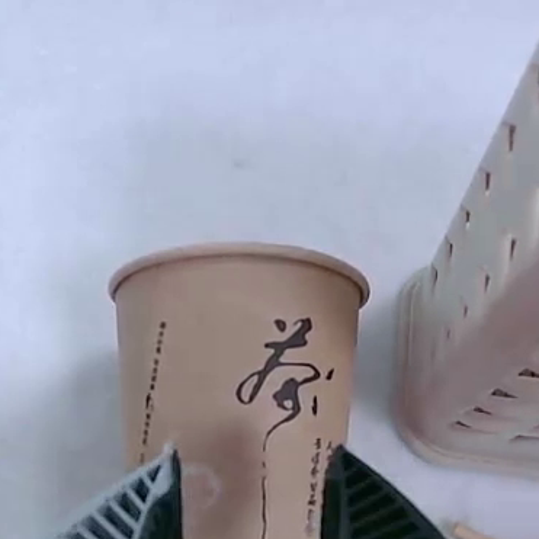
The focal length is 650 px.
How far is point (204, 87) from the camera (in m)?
0.265
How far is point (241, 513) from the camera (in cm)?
14.1
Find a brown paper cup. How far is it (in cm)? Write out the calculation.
Pixel: (237, 333)
Edges: (125, 430), (346, 430)
Apparent size = 346 - 125 = 221 px
True size ≈ 5.1 cm
Distance from the camera = focal length * true size / apparent size = 650 * 5.1 / 221 = 15.0 cm
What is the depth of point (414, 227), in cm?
23.8
